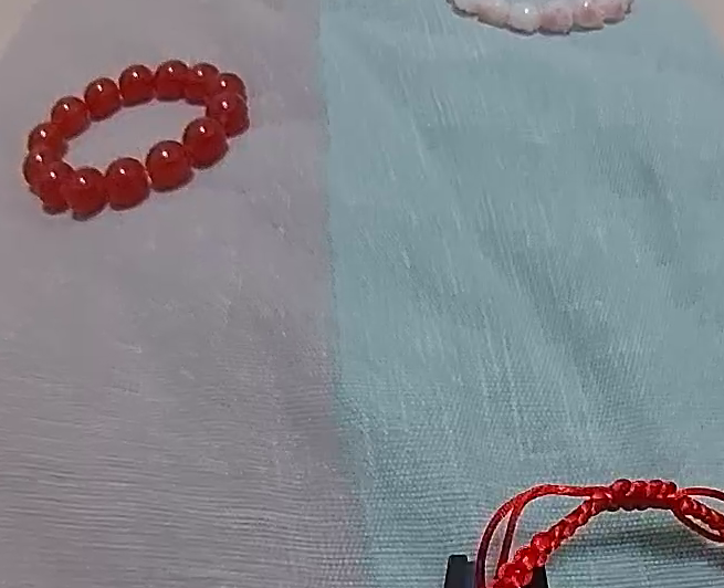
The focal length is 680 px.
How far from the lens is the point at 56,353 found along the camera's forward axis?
6.69 inches

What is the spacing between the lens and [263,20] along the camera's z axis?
0.254 meters

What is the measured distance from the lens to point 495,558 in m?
0.128

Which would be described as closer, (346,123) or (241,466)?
(241,466)

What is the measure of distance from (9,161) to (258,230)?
0.110m

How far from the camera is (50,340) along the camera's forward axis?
17.2cm

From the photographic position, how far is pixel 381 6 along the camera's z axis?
0.827 ft

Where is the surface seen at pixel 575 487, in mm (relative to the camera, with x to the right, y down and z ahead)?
(44, 40, 133)

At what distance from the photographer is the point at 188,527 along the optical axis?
13.9cm

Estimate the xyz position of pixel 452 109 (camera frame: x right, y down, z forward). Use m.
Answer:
(0.027, -0.059, 0.208)

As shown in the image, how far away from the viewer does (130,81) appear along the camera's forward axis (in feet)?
0.745

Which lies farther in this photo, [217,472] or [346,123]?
[346,123]

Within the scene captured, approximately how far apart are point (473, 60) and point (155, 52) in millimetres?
122

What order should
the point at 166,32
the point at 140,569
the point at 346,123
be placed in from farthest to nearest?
the point at 166,32
the point at 346,123
the point at 140,569

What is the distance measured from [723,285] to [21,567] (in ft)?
0.625

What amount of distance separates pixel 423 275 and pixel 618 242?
53 mm

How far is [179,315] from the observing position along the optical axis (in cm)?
17.2

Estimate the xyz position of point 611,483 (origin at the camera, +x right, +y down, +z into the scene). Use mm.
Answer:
(53, 40, 134)

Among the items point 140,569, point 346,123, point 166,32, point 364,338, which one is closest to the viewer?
point 140,569

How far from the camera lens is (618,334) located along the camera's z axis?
156mm

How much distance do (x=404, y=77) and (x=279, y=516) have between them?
148 millimetres

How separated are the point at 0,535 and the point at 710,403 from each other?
175 millimetres
